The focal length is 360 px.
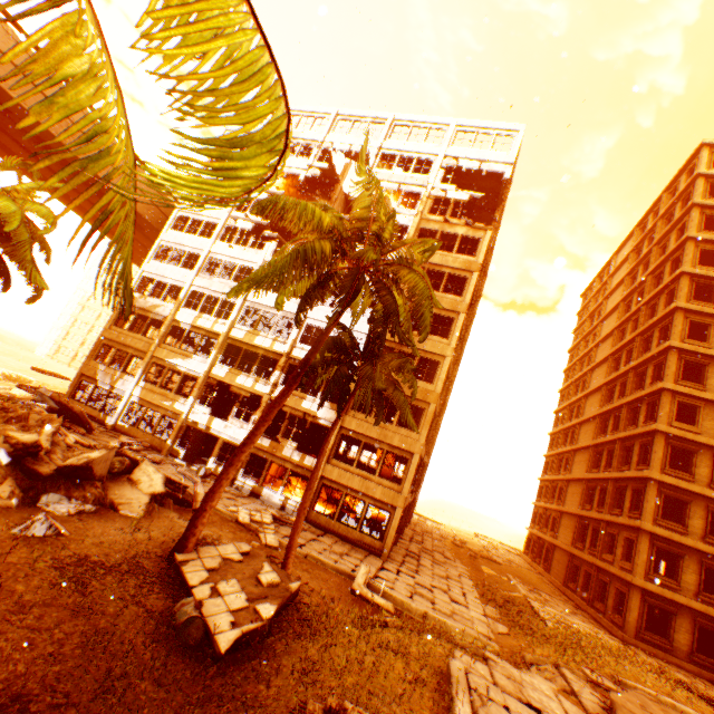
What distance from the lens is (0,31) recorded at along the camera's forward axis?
64.8 feet

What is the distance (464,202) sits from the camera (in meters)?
25.0

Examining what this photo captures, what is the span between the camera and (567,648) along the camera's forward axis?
42.8ft

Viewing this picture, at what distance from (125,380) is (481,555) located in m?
31.6

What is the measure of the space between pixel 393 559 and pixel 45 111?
70.0 feet

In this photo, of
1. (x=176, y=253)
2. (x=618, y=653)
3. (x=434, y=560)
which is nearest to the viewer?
(x=618, y=653)

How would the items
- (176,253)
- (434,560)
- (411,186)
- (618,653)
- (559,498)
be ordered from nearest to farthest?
(618,653)
(434,560)
(411,186)
(176,253)
(559,498)

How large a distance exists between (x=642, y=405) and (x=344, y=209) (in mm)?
30552

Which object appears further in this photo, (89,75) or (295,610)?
(295,610)

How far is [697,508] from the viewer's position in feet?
70.0

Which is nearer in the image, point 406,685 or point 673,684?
point 406,685

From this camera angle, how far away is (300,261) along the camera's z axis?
9.41m

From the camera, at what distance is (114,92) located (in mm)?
3027

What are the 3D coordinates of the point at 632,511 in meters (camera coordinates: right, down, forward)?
(17.77, 9.98, 23.06)

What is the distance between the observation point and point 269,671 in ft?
22.9

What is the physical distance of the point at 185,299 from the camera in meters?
26.9

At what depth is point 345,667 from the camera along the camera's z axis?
688cm

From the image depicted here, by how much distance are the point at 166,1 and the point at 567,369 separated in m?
54.4

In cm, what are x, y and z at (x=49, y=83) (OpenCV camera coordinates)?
(-276, -246, 321)

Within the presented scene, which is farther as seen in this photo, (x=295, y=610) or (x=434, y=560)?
(x=434, y=560)

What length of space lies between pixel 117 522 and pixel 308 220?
1012 cm

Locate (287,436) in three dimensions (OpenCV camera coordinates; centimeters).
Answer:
(-526, 602, 2695)

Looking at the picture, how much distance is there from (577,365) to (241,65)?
50446 mm
